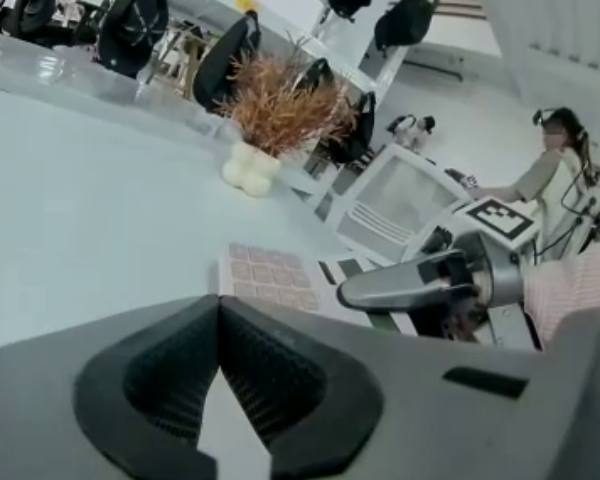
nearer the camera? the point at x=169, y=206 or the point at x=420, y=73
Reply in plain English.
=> The point at x=169, y=206 is in front.
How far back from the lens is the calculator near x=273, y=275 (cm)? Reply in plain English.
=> It's 22.5 centimetres away.
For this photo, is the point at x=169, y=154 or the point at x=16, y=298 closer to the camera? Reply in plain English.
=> The point at x=16, y=298, by the look of it.
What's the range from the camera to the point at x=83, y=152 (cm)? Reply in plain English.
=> It's about 24.0 centimetres away.
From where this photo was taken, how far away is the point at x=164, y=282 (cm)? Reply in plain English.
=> I'd say 19.8 centimetres.
